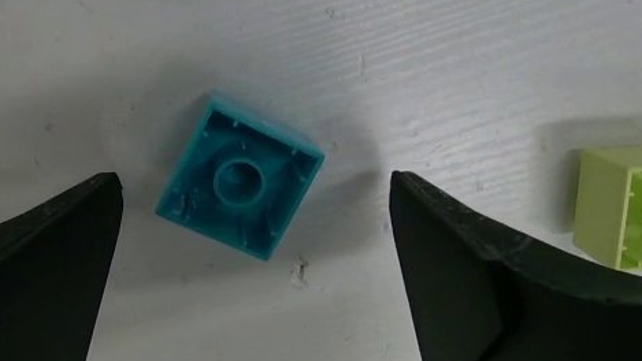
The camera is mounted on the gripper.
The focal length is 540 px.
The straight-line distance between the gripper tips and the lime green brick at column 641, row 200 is 4 inches.
